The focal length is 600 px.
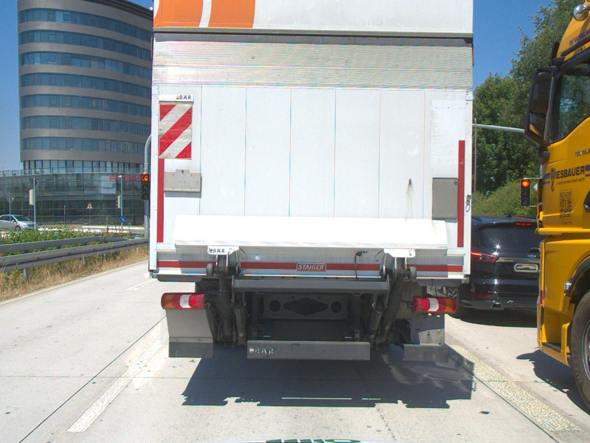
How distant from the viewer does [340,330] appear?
5249 mm

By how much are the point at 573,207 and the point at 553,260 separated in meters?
0.60

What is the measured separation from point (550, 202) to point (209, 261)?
11.4ft

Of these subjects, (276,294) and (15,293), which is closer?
(276,294)

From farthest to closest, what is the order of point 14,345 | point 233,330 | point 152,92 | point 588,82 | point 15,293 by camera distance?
point 15,293 → point 14,345 → point 588,82 → point 233,330 → point 152,92

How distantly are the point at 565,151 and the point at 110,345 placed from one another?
5384 mm

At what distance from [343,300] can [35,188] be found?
46878 mm

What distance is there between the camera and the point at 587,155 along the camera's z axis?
5204 mm

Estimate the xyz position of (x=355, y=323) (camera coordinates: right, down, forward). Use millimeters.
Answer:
(523, 846, 5175)

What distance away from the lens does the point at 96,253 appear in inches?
697

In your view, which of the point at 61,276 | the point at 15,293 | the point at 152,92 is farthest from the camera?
the point at 61,276

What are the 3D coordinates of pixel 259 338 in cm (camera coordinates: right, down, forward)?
(-31, 95, 509)

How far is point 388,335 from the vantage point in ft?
16.6

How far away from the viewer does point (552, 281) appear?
5.82 meters

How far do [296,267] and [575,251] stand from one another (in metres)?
2.57

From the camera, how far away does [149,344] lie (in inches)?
282

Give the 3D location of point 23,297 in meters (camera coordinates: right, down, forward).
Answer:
(-5.20, 1.38, 11.28)

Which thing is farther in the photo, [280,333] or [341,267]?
[280,333]

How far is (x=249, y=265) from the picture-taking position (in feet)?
15.3

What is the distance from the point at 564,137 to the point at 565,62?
674 mm

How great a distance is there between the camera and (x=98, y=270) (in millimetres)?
16793

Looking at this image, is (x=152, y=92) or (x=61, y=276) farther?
(x=61, y=276)

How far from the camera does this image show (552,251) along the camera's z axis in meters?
5.81
